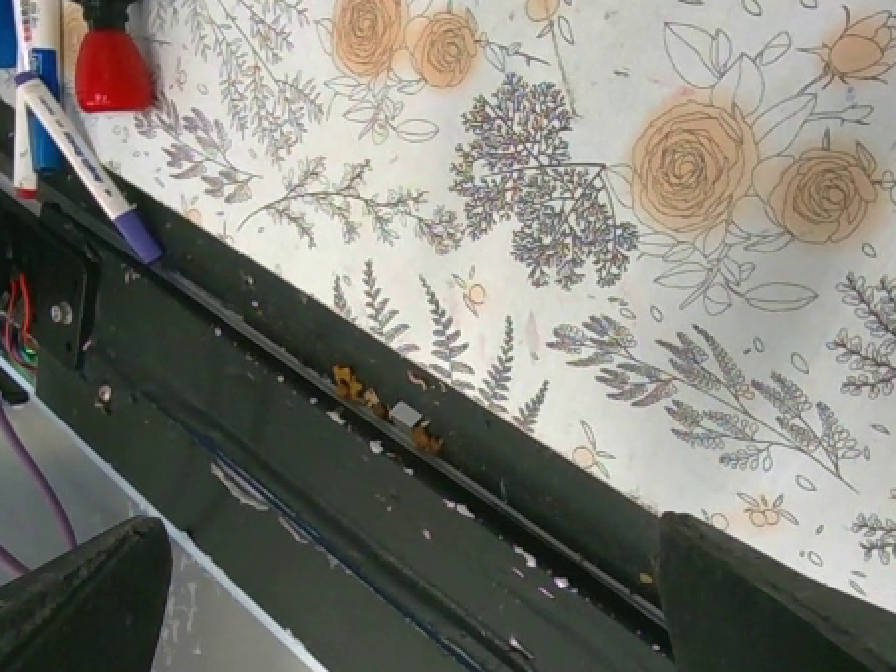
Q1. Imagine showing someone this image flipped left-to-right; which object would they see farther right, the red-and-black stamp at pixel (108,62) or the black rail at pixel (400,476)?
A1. the red-and-black stamp

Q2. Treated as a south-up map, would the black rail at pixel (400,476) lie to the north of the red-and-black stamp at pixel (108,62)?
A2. yes

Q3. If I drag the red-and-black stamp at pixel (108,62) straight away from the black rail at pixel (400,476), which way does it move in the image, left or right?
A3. left

